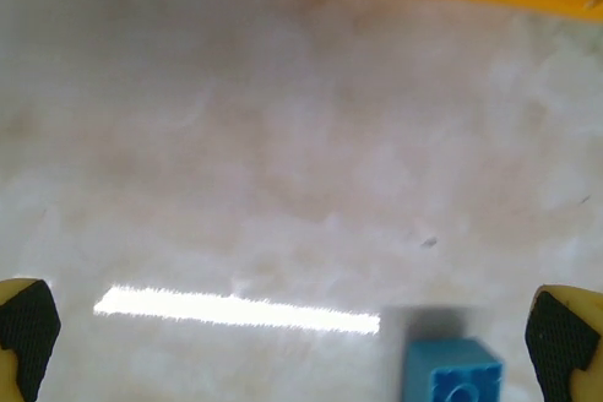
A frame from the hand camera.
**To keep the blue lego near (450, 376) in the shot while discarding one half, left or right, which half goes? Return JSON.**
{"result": "left"}

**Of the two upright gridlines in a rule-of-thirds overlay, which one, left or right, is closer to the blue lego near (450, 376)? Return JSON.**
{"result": "right"}

